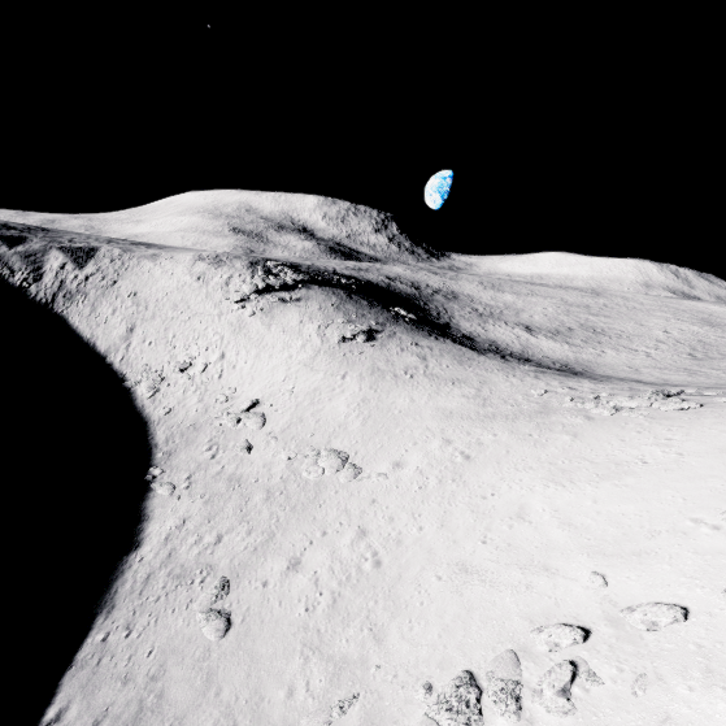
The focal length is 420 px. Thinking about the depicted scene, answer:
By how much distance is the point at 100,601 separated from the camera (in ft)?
55.3

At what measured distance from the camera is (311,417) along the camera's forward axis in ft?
102

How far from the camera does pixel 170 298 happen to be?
4420 cm

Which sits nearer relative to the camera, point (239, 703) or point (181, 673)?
point (239, 703)

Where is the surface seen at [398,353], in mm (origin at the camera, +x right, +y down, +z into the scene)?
(3254, -792, 39042)

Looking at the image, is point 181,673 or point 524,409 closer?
point 181,673

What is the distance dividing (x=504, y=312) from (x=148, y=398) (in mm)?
57307

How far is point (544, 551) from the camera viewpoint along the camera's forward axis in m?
14.0

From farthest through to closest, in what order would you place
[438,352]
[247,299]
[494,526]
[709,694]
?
[247,299] > [438,352] > [494,526] > [709,694]

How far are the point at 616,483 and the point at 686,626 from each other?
6960 millimetres

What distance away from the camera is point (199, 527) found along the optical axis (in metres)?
21.6

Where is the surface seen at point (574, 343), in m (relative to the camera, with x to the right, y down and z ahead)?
(27.68, -2.46, 55.10)

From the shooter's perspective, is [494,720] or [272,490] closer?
[494,720]

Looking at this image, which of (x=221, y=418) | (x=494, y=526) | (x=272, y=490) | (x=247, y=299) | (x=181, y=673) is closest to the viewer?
(x=181, y=673)

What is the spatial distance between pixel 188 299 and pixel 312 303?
13.1 meters

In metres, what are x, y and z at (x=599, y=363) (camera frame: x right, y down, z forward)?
(26.32, 0.08, 46.86)

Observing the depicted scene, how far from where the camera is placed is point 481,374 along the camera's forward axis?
112 ft

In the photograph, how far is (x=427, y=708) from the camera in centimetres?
996

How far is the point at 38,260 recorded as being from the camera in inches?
1751

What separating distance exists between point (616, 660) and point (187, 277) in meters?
48.4

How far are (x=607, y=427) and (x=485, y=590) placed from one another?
38.8 ft

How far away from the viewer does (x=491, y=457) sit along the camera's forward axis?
21.5 m

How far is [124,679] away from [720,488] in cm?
2041
